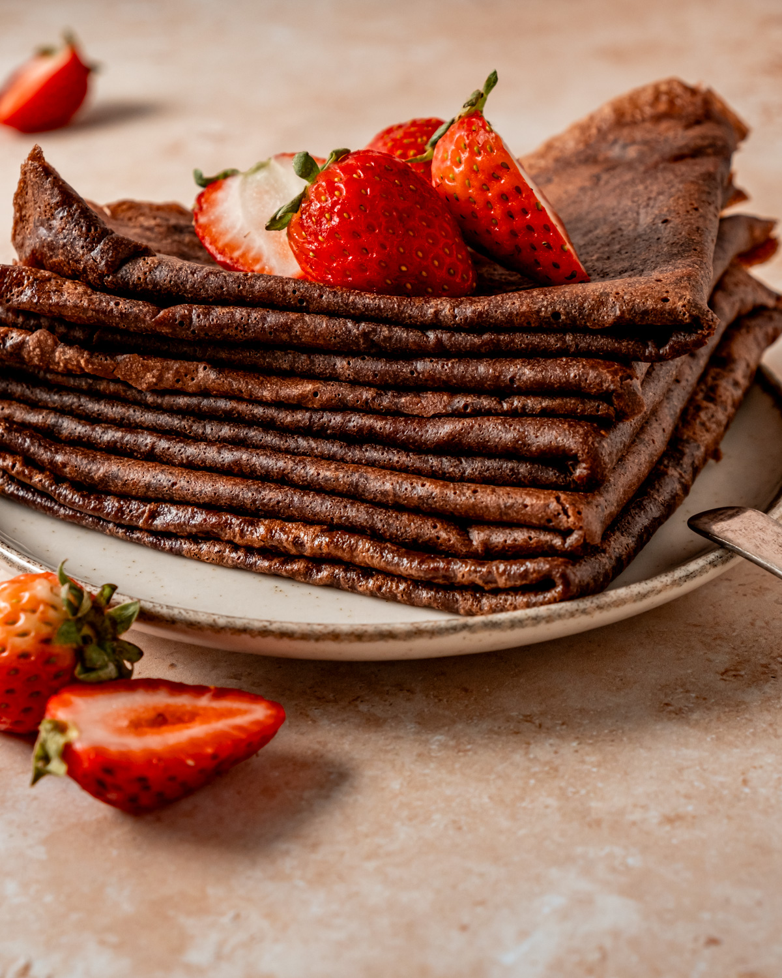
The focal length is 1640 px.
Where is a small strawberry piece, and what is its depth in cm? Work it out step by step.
Pixel: (150, 737)
Opposite edges: (35, 749), (279, 726)
Span in pixels = sqrt((279 - 35)^2 + (749 - 726)^2) = 245 px
True span: about 4.1 cm
Distance from the camera = focal length * true span / span in pixels = 1640 * 4.1 / 245 = 27.4 cm
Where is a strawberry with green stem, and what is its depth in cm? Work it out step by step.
Pixel: (500, 199)
Opposite edges: (449, 124), (558, 285)
Span in pixels = sqrt((558 - 449)^2 + (285 - 124)^2) = 194 px
True span: about 3.8 cm
Distance from the camera = focal length * true span / span in pixels = 1640 * 3.8 / 194 = 32.1 cm
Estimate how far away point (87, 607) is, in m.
0.288
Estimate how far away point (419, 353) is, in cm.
31.4
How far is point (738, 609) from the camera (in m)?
0.332
